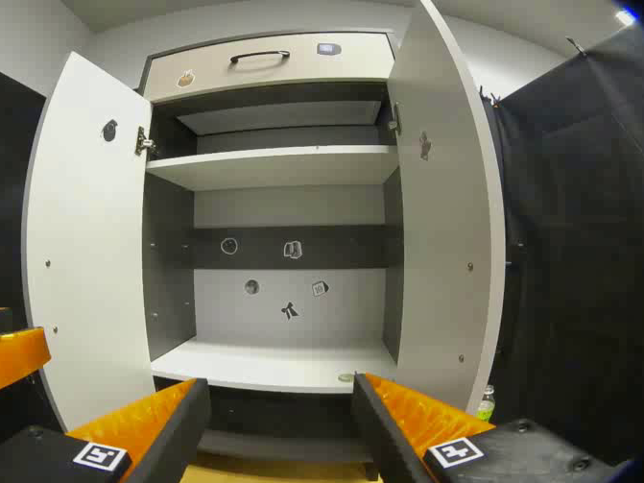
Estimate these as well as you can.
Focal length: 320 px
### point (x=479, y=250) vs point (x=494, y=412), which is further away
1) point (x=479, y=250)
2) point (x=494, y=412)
2

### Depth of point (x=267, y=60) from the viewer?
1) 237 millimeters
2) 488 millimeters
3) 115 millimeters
2

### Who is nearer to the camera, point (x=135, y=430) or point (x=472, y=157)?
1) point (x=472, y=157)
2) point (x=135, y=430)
2

